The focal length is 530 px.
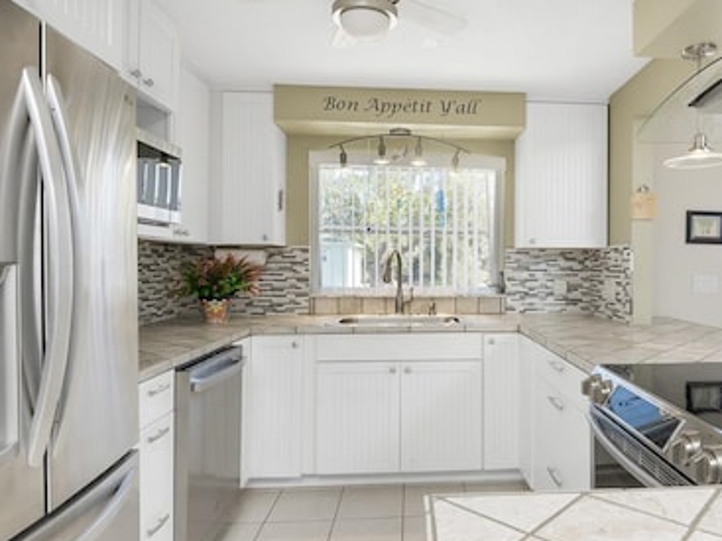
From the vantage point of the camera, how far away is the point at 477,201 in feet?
11.7

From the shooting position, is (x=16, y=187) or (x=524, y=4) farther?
(x=524, y=4)

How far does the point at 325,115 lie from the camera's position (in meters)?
3.23

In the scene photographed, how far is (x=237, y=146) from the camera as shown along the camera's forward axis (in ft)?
10.8

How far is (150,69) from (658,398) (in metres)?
2.18

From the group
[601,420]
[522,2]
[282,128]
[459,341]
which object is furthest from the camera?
[282,128]

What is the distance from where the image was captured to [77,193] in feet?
3.99

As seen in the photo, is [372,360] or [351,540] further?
[372,360]

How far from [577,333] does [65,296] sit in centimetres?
210

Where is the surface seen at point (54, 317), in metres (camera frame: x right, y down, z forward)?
(-0.60, 0.09, 1.20)

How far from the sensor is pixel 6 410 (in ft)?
3.84

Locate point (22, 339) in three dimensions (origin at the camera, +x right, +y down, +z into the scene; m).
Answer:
(-0.65, 0.13, 1.19)

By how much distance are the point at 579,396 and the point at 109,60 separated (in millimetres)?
1910

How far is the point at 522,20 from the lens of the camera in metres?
2.17

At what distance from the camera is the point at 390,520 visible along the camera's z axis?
256cm

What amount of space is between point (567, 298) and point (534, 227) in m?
0.64

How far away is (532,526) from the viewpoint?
65cm

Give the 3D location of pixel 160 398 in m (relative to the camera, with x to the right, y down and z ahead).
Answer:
(-0.67, 0.44, 2.01)

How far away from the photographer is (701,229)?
3003 millimetres

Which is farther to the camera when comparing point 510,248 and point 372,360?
point 510,248

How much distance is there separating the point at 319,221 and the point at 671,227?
2277mm

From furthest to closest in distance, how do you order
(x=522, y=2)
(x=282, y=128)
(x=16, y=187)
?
(x=282, y=128) → (x=522, y=2) → (x=16, y=187)

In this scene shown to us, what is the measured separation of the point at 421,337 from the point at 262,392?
0.89m
